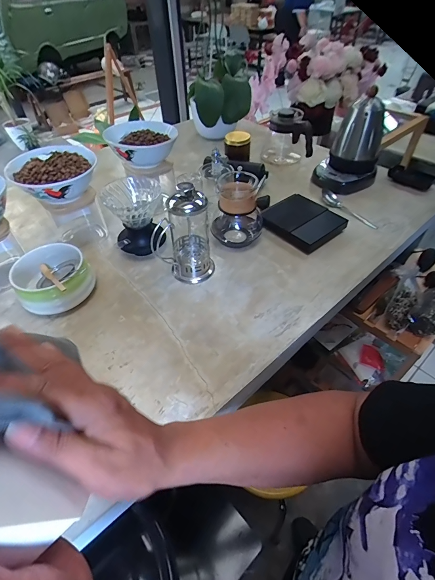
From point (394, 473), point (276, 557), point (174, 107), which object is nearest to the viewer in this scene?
point (394, 473)

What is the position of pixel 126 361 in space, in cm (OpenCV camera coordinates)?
(-14.0, 11.1, 48.2)

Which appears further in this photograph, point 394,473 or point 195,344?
point 195,344

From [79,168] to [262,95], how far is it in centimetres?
93.2

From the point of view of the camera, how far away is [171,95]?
146.5 cm

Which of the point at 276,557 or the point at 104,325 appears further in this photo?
the point at 276,557

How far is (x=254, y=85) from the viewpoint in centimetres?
123.2

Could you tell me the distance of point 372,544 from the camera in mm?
258

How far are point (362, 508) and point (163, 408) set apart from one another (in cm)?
25.4

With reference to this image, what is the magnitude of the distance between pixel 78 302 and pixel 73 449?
0.391 m

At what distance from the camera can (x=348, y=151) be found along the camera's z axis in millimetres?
765

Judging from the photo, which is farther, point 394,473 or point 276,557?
point 276,557

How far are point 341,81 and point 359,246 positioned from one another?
868mm

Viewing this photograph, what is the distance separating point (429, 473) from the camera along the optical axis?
0.243m

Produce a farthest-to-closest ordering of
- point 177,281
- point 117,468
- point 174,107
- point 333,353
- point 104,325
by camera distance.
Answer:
point 174,107
point 333,353
point 177,281
point 104,325
point 117,468

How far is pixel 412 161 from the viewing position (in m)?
1.602

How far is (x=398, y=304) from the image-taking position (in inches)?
28.42

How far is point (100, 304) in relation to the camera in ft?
1.871

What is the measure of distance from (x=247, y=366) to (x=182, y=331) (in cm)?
12.4

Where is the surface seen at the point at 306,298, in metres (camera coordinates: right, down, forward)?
(0.160, 0.015, 0.559)

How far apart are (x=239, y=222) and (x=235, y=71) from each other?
1.935 ft

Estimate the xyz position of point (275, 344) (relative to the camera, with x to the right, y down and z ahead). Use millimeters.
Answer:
(93, 86, 497)

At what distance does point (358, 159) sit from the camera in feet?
2.507
